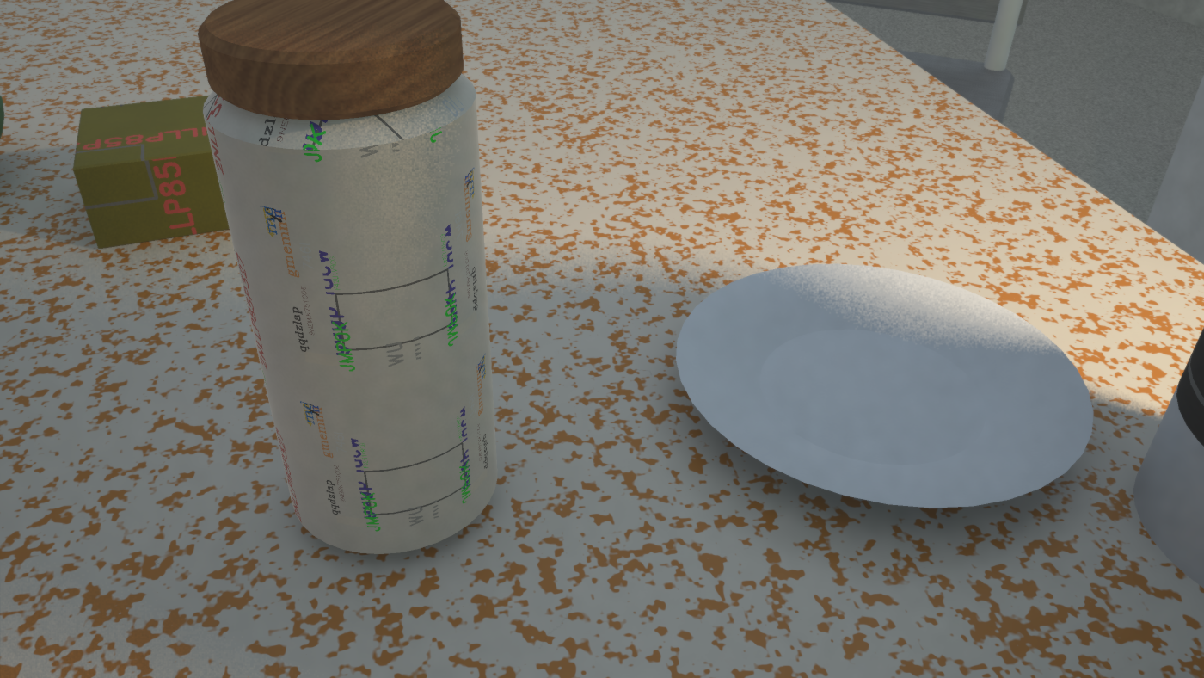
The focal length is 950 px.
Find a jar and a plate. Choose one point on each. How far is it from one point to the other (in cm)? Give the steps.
Jar: pixel (360, 257), depth ~ 22.4 cm
Plate: pixel (884, 385), depth ~ 35.5 cm
Offset in the image plane ~ 16.7 cm
Depth offset = 35.5 - 22.4 = 13.1 cm
Straight-line distance = sqrt(offset in the image plane**2 + depth offset**2) = sqrt(16.7**2 + 13.1**2) = 21.2 cm
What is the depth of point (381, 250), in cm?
22.5
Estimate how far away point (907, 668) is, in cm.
25.8
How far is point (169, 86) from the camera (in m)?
0.610
